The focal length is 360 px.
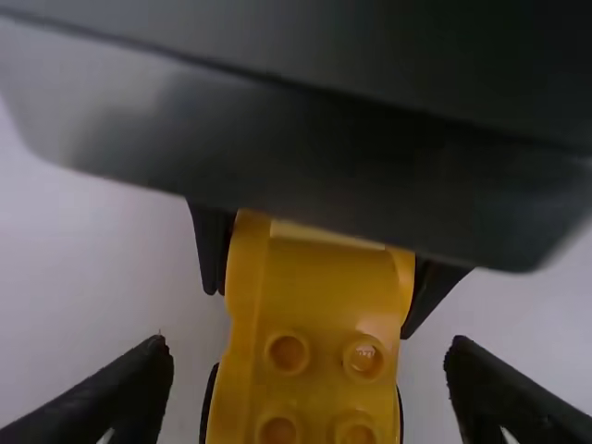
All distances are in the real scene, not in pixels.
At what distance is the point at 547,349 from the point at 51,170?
0.204 metres

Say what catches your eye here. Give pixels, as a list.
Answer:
- dark bulk (305, 147)

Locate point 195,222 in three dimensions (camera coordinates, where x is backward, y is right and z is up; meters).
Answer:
(-0.103, -0.031, 0.001)

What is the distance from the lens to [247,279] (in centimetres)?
9.2

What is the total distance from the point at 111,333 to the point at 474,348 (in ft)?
0.398

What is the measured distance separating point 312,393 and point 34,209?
12.3 cm

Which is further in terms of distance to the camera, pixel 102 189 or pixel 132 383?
pixel 102 189

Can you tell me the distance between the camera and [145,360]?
0.263 ft

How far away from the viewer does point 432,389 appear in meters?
0.138

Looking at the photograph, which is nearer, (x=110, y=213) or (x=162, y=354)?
(x=162, y=354)

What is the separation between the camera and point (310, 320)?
83 millimetres

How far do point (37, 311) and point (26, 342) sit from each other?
0.038 feet

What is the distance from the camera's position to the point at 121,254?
0.440ft

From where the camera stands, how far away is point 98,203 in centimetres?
13.5

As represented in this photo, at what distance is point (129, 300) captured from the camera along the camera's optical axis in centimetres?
13.3

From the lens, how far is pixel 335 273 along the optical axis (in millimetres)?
89

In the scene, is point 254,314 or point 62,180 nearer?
point 254,314

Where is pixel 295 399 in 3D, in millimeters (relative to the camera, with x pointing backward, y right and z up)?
(-81, -2, -39)
